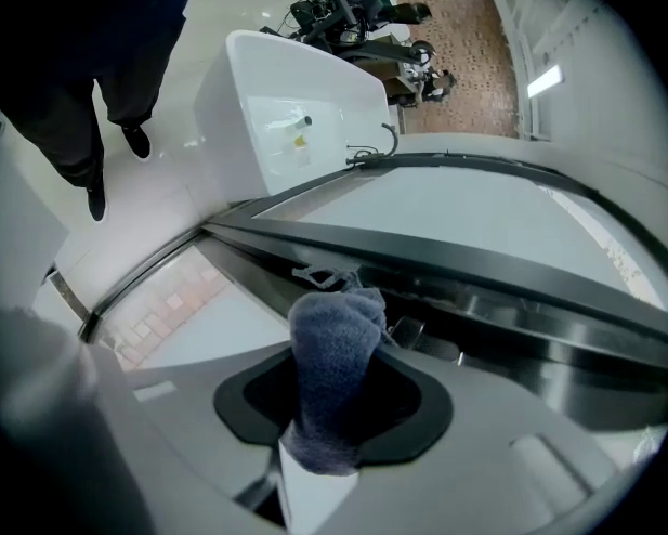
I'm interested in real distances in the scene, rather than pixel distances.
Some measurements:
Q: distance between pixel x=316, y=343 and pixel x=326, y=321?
1.4cm

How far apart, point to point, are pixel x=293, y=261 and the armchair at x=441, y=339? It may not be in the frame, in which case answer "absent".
absent

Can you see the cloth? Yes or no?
yes

